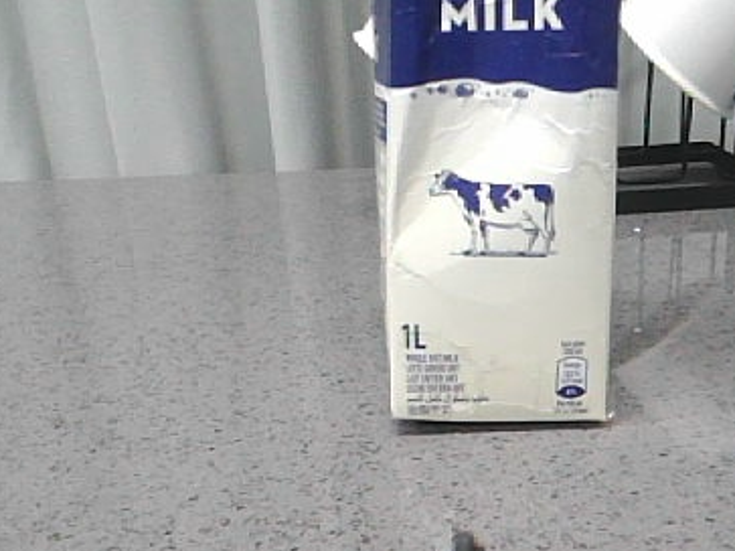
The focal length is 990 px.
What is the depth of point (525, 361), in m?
0.326
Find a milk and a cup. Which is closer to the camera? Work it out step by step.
Milk: pixel (497, 57), depth ≈ 29.1 cm
Cup: pixel (713, 25), depth ≈ 52.1 cm
Depths: 29.1 < 52.1
Closer: milk
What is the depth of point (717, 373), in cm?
37.6
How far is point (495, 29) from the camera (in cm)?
28.8
